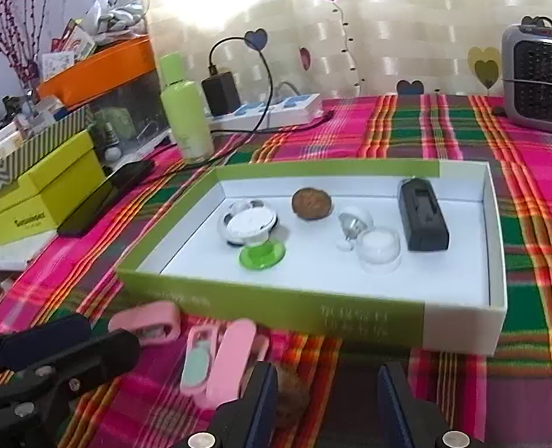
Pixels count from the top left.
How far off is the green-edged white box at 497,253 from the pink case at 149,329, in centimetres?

21.1 cm

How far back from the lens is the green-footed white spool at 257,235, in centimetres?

23.1 cm

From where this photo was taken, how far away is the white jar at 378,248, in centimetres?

20.6 cm

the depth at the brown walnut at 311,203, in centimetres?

26.5 cm

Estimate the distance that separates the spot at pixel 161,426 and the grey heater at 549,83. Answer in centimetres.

47.7 cm

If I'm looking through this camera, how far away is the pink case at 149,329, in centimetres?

21.5 cm

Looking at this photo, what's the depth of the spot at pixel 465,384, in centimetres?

13.7 cm

